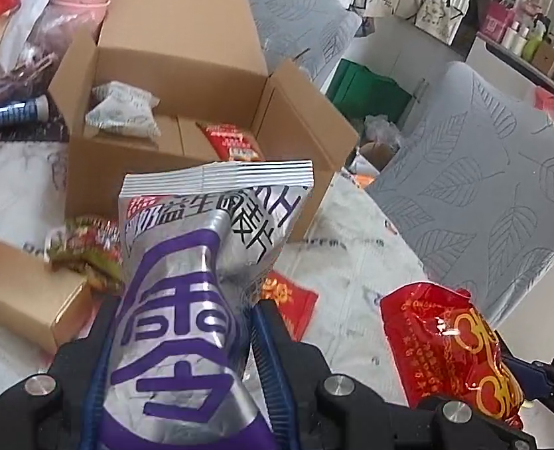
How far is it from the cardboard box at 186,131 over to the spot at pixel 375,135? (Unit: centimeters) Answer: 176.3 cm
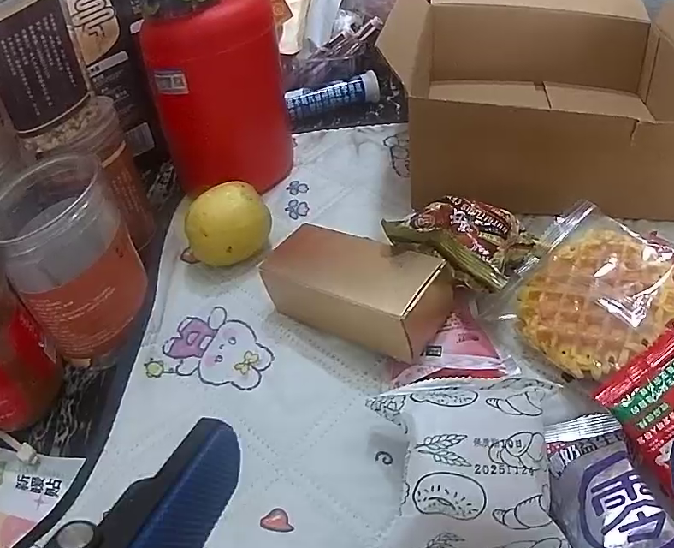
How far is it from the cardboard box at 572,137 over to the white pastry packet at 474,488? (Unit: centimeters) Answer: 22.2 cm
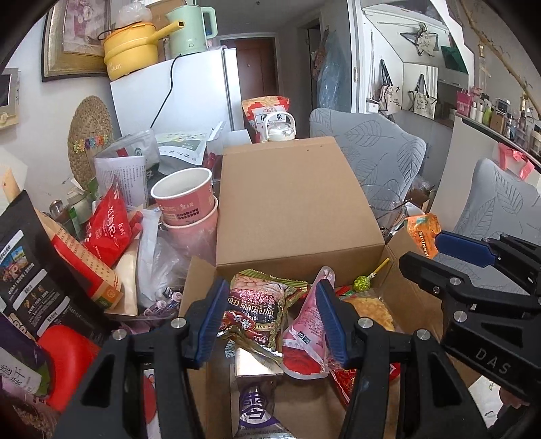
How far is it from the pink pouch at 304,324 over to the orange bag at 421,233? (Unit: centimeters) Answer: 130.3 cm
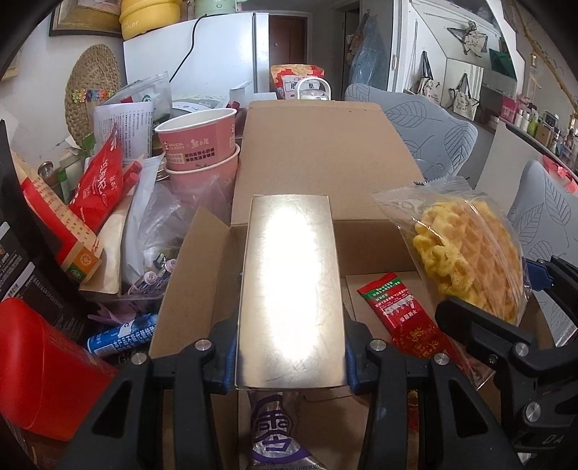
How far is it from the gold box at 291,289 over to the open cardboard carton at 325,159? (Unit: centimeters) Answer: 19.0 cm
